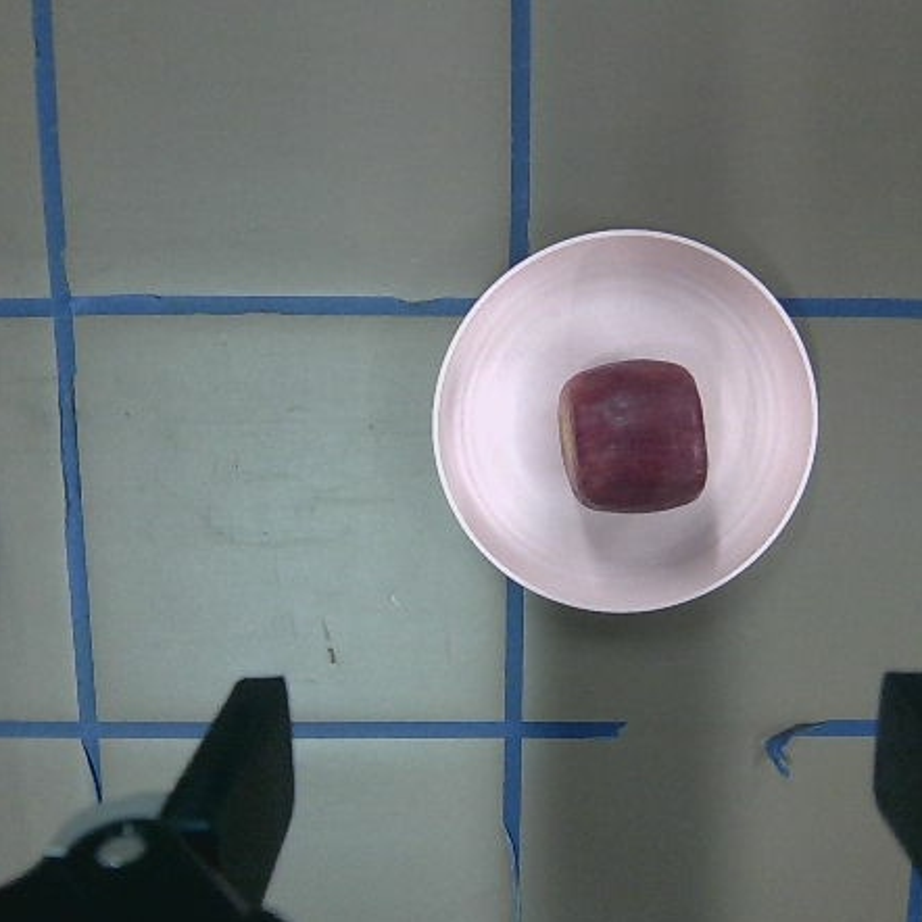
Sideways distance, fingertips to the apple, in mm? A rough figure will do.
38 millimeters right, roughly.
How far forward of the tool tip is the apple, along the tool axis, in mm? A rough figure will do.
About 285 millimeters along the axis.
